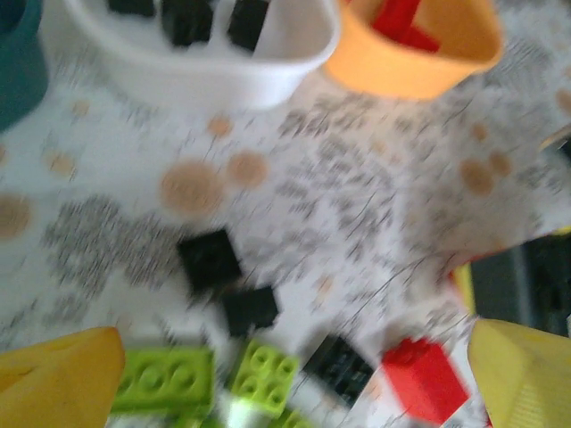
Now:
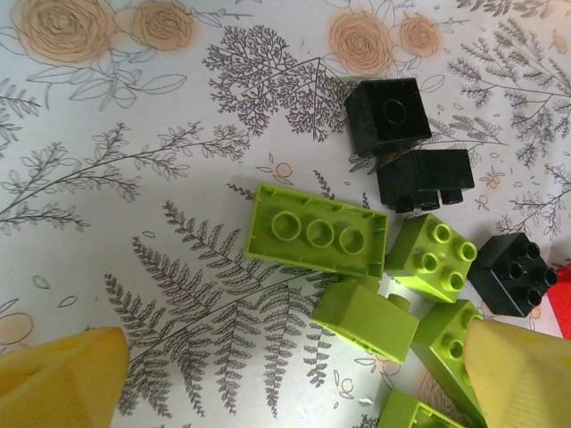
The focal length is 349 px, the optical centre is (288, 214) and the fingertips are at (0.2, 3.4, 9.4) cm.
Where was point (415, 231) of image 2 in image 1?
[241, 357]
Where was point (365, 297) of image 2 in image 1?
out of view
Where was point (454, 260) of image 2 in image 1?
[277, 377]
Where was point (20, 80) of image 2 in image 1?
out of view
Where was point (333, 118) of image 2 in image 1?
[169, 262]
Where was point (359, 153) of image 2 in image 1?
[195, 290]
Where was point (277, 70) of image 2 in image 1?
[114, 230]
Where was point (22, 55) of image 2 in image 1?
out of view
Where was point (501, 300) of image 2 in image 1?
[334, 394]
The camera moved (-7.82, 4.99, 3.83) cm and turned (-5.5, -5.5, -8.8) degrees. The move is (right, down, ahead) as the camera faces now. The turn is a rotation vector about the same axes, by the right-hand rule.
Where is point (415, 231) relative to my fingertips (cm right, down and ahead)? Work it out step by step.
In image 1: (241, 357)
Lens distortion: small
Without the rotation = (241, 357) rotated by (5.5, 5.5, 8.8) degrees = (258, 312)
Disparity in x = 258 - 415 = -157 px
Pixels from centre = 258 - 288 = -30 px
Depth = (focal length * move right - pixels from centre * move ahead) / disparity = (349 * (-7.82) - (-30) * 3.83) / (-157) = (-2729.18 - (-114.9)) / (-157) = -2614.28 / (-157) = 16.7 cm
Right of the camera = (x - centre x) * depth / focal length = (415 - 288) * 16.7 / 349 = 6.1 cm
Down from the camera = (y - centre y) * depth / focal length = (231 - 214) * 16.7 / 349 = 0.8 cm
From the fingertips = (right, down, depth) - fingertips = (6.1, 0.8, 16.7) - (0.2, 3.4, 9.4) = (5.9, -2.6, 7.3) cm
Between the fingers? no
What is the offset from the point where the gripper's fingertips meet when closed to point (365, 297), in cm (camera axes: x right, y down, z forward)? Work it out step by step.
In image 1: out of view, so can't triangulate
Depth by eye ~ 13.5 cm
Right of the camera = (x - centre x) * depth / focal length = (365 - 288) * 13.5 / 349 = 3.0 cm
Down from the camera = (y - centre y) * depth / focal length = (297 - 214) * 13.5 / 349 = 3.2 cm
From the fingertips = (right, down, depth) - fingertips = (3.0, 3.2, 13.5) - (0.2, 3.4, 9.4) = (2.8, -0.2, 4.1) cm
Between the fingers? no
